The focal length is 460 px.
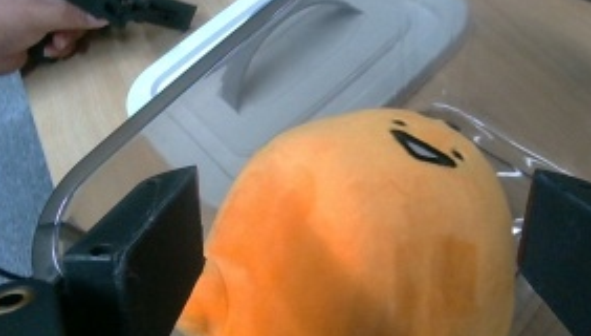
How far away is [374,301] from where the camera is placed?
0.13 m

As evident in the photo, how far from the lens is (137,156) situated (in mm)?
172

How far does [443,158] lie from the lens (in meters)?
0.17

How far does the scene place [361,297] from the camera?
0.442ft

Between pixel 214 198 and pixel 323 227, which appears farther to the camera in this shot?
pixel 214 198

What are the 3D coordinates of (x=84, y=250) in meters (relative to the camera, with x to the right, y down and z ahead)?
(-0.032, 0.013, 0.070)

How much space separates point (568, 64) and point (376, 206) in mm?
231

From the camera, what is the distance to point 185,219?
0.09 meters

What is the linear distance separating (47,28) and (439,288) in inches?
14.21

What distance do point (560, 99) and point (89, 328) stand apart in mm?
301

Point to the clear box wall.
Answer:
[185, 82]

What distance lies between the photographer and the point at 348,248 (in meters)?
0.14

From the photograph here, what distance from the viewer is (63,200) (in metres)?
0.15

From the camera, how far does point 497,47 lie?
31.6 cm

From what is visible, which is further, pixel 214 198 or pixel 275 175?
pixel 214 198

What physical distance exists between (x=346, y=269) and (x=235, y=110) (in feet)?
0.73

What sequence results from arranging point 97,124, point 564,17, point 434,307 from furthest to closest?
point 97,124 > point 564,17 > point 434,307

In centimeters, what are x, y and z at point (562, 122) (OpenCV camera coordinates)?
(16.6, -2.8, 27.6)

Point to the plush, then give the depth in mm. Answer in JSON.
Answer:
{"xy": [365, 261], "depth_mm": 138}
